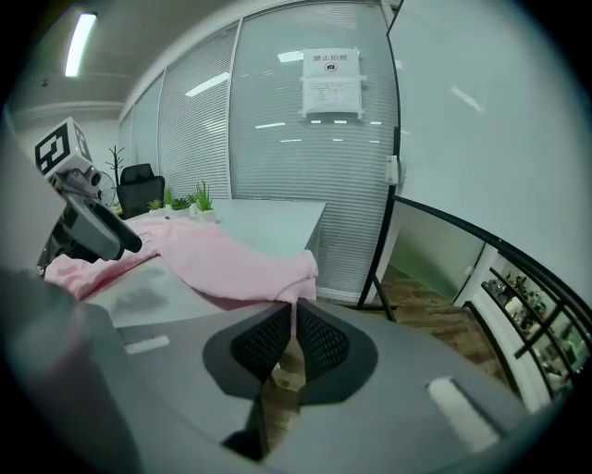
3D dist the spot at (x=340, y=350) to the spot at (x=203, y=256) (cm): 24
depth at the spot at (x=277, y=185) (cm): 85
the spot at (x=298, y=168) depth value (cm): 78
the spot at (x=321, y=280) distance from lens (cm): 103
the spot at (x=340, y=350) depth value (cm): 6
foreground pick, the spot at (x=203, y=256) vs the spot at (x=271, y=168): spot at (x=203, y=256)
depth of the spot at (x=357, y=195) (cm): 75
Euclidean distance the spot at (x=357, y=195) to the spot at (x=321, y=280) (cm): 67
